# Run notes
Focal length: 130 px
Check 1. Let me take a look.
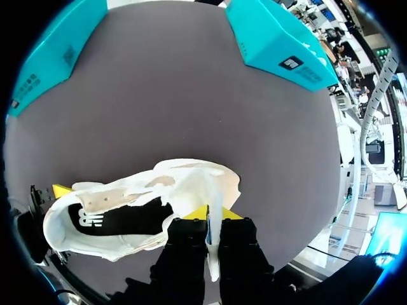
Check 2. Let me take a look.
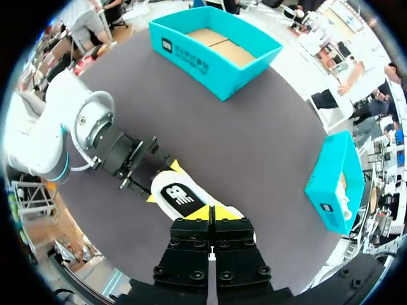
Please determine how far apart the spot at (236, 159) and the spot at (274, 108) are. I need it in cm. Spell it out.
twenty-four centimetres
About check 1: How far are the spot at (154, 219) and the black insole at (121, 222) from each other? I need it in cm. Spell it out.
five centimetres
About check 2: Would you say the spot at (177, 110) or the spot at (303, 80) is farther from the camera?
the spot at (303, 80)
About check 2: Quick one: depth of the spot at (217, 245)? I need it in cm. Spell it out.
seven centimetres
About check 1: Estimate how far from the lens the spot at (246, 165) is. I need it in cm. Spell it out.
twenty-five centimetres
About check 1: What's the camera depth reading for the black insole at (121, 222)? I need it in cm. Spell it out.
fourteen centimetres
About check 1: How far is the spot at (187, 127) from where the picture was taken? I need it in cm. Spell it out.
twenty-one centimetres
